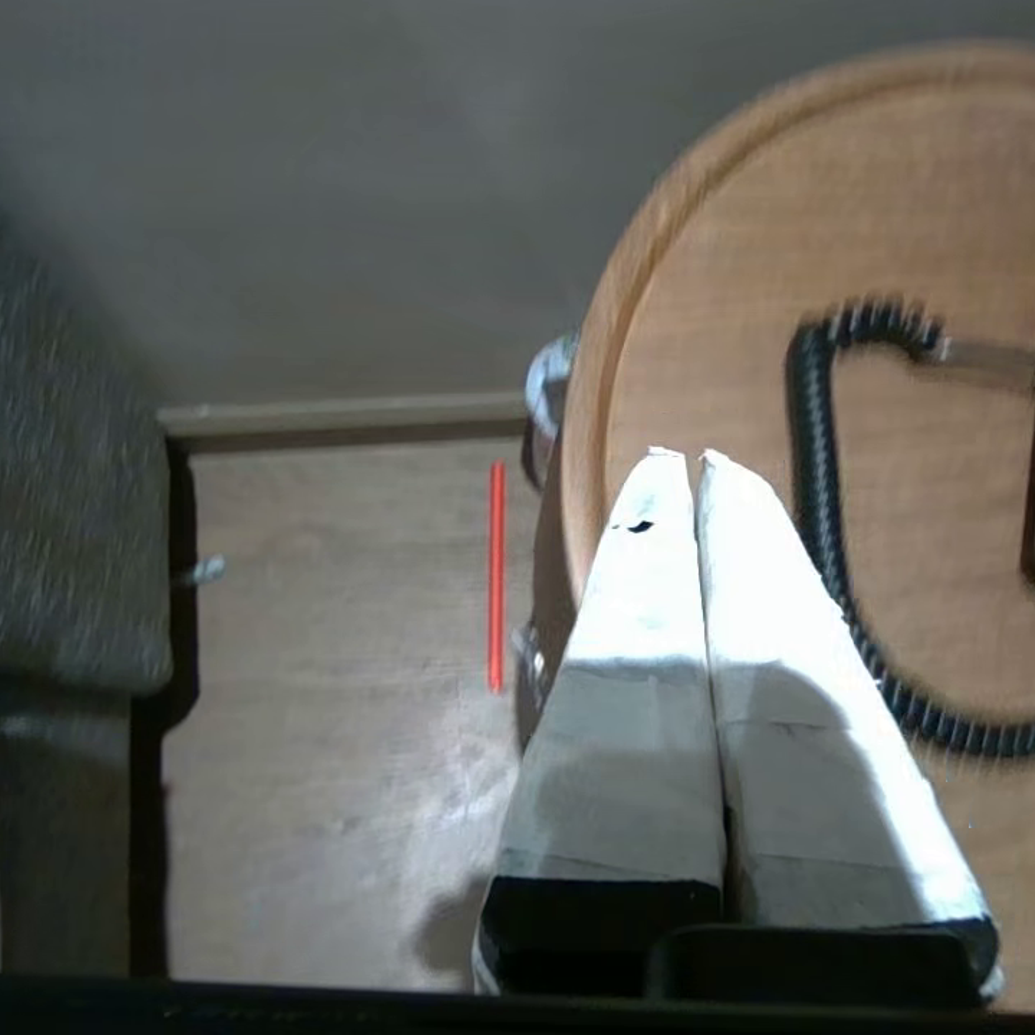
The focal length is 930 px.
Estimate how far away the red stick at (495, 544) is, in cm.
96.2
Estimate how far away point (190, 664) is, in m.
0.84
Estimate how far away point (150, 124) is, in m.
0.49
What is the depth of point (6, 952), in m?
0.49
